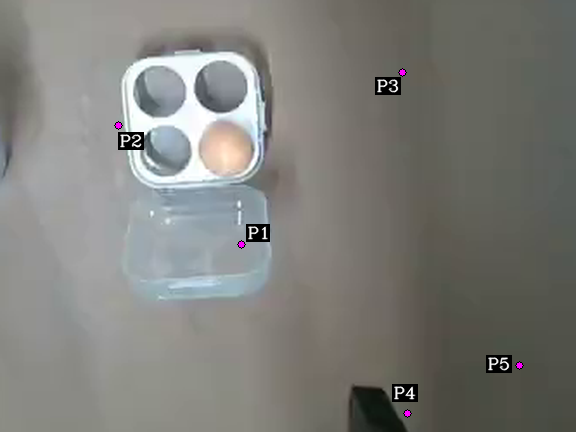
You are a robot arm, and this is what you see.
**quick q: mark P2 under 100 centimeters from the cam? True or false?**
true

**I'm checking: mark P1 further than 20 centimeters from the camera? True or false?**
true

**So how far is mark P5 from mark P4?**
about 10.6 centimeters

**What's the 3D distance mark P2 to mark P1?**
about 14.7 centimeters

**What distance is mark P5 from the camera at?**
about 62.8 centimeters

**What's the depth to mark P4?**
about 63.4 centimeters

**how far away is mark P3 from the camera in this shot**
about 54.0 centimeters

